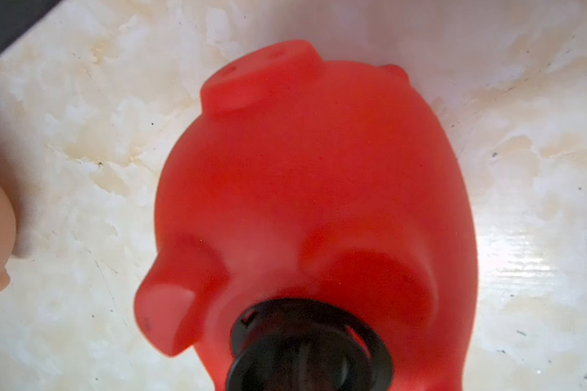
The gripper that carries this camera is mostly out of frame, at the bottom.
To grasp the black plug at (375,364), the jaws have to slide right.
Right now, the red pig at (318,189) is 4.3 centimeters from the gripper tips.
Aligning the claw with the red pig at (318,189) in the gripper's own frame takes 0.4 centimeters to the right and 4.1 centimeters up.
